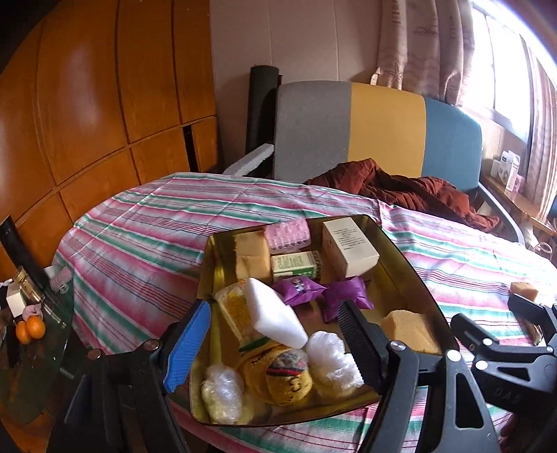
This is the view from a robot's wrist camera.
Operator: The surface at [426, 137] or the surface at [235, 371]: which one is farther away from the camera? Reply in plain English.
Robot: The surface at [426, 137] is the farther one.
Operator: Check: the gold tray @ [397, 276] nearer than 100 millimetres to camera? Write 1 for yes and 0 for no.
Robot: 0
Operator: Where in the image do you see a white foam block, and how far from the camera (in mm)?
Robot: [275, 316], 195 millimetres
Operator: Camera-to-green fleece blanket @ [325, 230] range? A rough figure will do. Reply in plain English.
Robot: I don't see any green fleece blanket in this image.
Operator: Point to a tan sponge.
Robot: [407, 327]
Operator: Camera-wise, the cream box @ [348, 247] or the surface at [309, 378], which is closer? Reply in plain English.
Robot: Looks like the surface at [309, 378].
